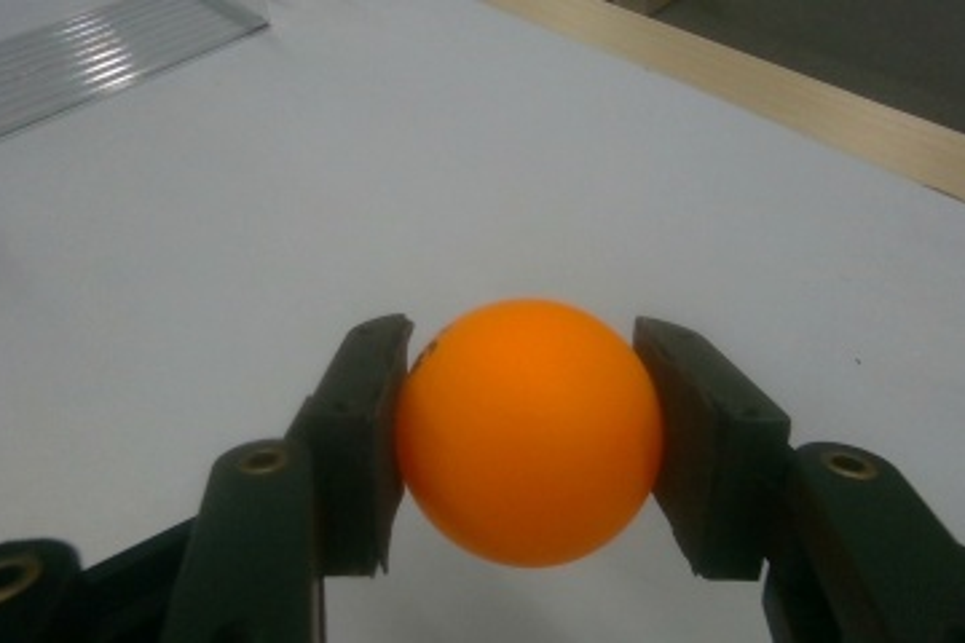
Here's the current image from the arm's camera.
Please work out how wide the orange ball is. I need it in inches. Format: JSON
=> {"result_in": 1.4}
